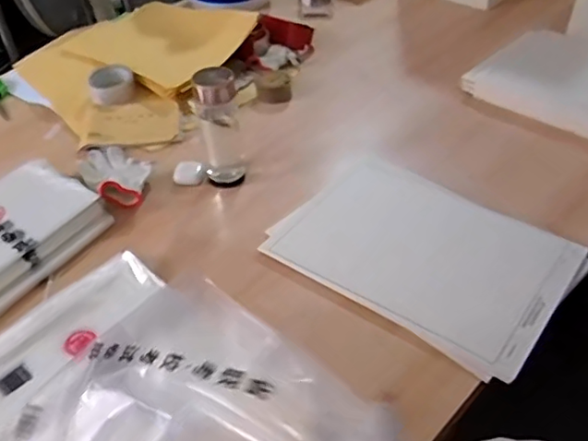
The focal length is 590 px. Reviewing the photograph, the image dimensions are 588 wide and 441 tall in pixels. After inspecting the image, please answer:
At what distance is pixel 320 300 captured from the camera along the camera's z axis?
0.785 m

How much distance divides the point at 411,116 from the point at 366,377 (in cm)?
56.2

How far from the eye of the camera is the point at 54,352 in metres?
0.733

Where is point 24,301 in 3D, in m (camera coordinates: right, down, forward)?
(-0.376, 0.113, 0.800)

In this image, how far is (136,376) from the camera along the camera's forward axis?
22.19 inches

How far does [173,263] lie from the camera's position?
83.8cm

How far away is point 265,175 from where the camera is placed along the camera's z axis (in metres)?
1.004

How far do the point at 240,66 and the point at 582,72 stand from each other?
0.648 meters

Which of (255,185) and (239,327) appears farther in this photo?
(255,185)

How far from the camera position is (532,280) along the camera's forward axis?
2.532 ft

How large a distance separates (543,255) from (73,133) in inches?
33.48

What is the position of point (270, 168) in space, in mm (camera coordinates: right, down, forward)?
(-41, -89, 1014)

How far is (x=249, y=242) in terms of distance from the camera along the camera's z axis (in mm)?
894

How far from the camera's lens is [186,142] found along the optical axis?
1.062 metres

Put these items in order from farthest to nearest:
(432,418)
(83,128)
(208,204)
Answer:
1. (83,128)
2. (208,204)
3. (432,418)

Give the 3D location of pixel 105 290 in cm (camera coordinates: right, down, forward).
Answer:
(-25.8, 9.5, 79.1)

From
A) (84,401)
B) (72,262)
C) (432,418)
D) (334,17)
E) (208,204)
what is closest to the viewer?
(84,401)

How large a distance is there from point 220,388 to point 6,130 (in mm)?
887

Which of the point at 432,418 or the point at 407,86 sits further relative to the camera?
the point at 407,86

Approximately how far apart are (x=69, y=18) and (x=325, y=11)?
25.32 inches

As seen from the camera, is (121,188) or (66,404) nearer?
(66,404)

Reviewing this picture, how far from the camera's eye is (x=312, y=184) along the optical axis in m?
0.984

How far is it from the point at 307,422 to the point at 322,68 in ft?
3.117
